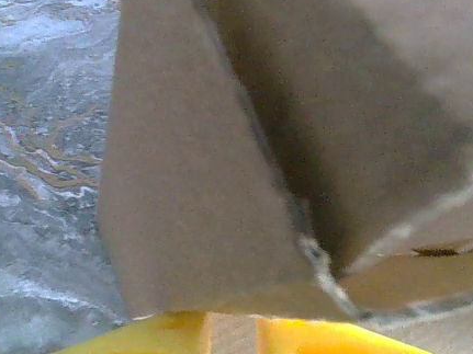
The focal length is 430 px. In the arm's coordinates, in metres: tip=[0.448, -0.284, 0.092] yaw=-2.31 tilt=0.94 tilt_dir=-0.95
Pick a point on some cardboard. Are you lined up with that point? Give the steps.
Cardboard: pixel (289, 138)
Spot straight below the gripper: (228, 323)
Error right in the image ≈ -0.006 m, ignoring height (the point only appears right of the landing spot because of the viewpoint)
Error up in the image ≈ 0.016 m
Image right, in the arm's axes = (cos(yaw), sin(yaw)) = (cos(-2.31), sin(-2.31)) = (-0.674, -0.739)
Image up, in the arm's axes = (-sin(yaw), cos(yaw)) = (0.739, -0.674)
Move = error right * image right + error up * image up = -0.006 * (-0.674, -0.739) + 0.016 * (0.739, -0.674) = (0.016, -0.006) m
New position = tip + move = (0.448, -0.284) + (0.016, -0.006) = (0.464, -0.290) m
Distance to move = sqrt(0.016^2 + (-0.006)^2) = 0.017 m
Lined up (within 0.02 m)? 0.017 < 0.02, so yes
